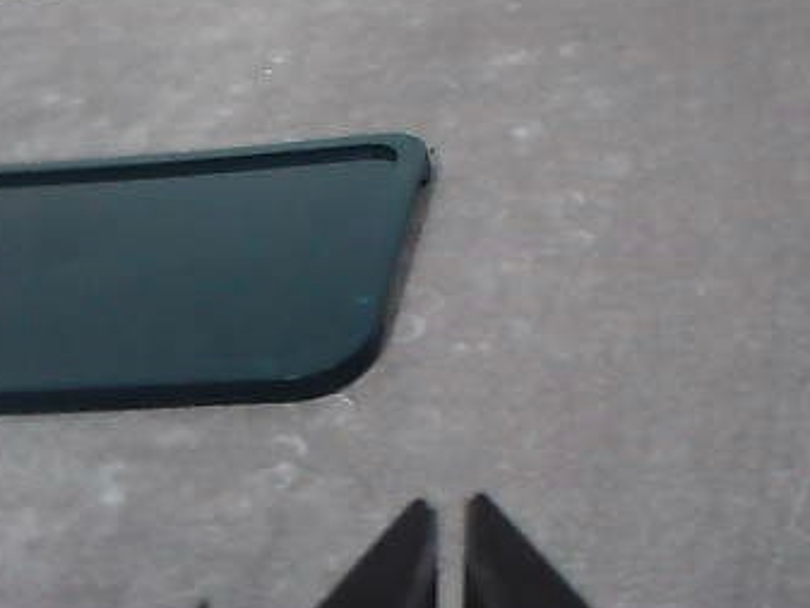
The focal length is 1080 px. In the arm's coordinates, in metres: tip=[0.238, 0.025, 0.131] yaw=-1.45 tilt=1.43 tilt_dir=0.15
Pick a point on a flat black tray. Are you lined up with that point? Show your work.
Flat black tray: pixel (66, 277)
Where the gripper would land, going straight down: below the picture
Error right in the picture ≈ -0.165 m
Error up in the picture ≈ 0.266 m
Picture right, in the arm's axes = (cos(yaw), sin(yaw)) = (cos(-1.45), sin(-1.45)) = (0.121, -0.993)
Picture up, in the arm's axes = (-sin(yaw), cos(yaw)) = (0.993, 0.121)
Move = error right · picture right + error up · picture up = -0.165 · (0.121, -0.993) + 0.266 · (0.993, 0.121) = (0.244, 0.196) m
Target = tip + move = (0.238, 0.025) + (0.244, 0.196) = (0.482, 0.221) m
Length of the move = √(0.244² + 0.196²) = 0.313 m
Lined up (within 0.02 m)? 0.313 ≥ 0.02, so no
